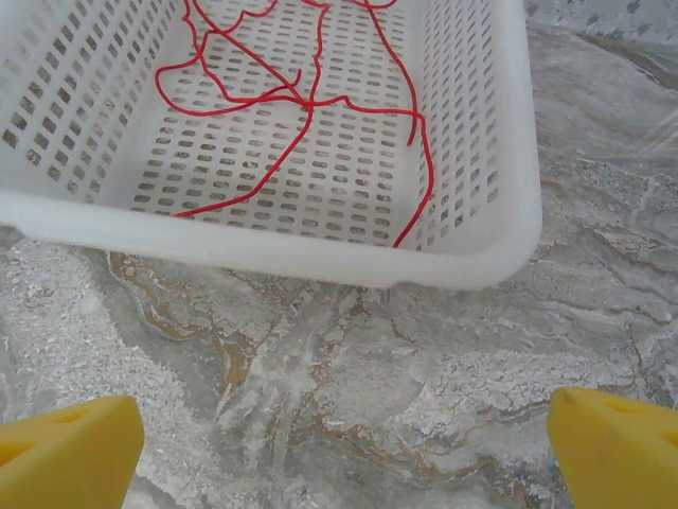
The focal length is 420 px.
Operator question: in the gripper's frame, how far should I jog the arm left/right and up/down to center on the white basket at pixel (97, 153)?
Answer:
left by 14.0 centimetres; up by 2.4 centimetres
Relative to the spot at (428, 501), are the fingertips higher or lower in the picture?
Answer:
higher
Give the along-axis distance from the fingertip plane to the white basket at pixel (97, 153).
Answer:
16.9 centimetres
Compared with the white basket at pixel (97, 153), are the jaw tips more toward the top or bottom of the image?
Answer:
bottom
